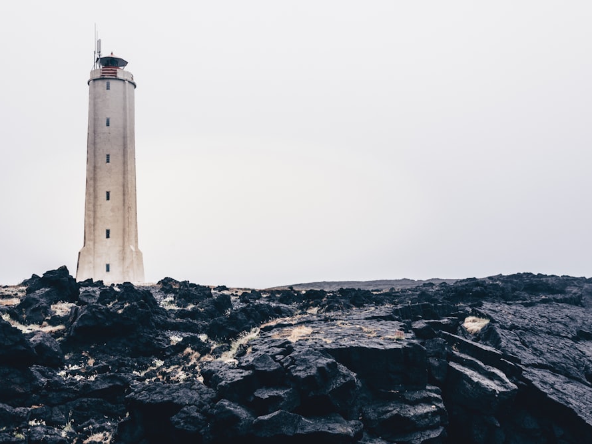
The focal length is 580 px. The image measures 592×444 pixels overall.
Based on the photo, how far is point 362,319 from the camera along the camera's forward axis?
3316cm

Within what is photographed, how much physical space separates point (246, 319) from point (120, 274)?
27427 mm

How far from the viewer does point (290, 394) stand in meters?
23.1

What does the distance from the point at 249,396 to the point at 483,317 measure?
20790 mm

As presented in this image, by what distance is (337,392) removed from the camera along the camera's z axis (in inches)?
928

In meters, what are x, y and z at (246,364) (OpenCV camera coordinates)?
(-2.15, 6.23, 25.34)

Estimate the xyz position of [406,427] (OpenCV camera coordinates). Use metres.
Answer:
(4.60, 8.57, 24.16)

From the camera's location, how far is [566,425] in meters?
28.3

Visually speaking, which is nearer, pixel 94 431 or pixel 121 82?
pixel 94 431

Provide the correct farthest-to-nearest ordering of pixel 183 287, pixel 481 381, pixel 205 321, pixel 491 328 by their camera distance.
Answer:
pixel 183 287, pixel 205 321, pixel 491 328, pixel 481 381

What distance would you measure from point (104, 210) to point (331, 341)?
40.8 metres

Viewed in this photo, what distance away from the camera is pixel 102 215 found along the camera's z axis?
201 ft

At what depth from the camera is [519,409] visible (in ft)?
94.7

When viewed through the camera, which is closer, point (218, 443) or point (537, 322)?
point (218, 443)

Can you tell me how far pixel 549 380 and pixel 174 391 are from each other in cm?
1906

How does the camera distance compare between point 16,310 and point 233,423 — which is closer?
point 233,423

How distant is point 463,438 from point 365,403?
549cm

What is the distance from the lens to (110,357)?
3361 cm

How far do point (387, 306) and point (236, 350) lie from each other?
11.4 m

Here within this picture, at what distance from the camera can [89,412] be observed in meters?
26.8

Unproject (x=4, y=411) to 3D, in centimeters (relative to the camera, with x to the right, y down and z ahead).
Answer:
(-1262, 823, 2513)

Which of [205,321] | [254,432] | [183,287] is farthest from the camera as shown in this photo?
[183,287]

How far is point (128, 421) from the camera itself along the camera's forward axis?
24.1 metres
